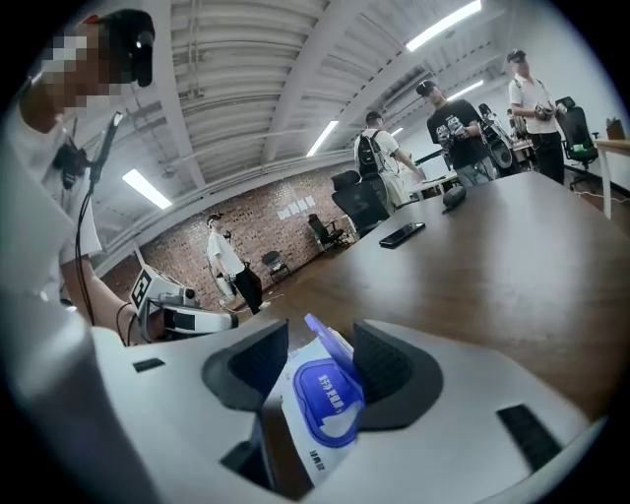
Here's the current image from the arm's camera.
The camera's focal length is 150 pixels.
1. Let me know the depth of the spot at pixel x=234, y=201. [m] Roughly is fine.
3.3 metres
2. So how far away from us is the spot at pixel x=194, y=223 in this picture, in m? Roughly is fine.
2.9 metres
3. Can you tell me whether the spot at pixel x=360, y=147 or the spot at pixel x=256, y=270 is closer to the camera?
The spot at pixel x=360, y=147
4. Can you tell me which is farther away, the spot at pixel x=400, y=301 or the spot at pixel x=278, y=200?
The spot at pixel x=278, y=200
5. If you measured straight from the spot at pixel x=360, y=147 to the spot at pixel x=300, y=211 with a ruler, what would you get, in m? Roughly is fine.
2.8 metres
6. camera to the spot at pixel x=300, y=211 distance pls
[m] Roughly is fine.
4.1 metres
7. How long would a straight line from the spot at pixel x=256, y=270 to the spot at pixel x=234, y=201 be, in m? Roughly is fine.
1.8 metres
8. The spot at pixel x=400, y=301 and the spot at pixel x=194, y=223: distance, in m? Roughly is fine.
4.1 metres
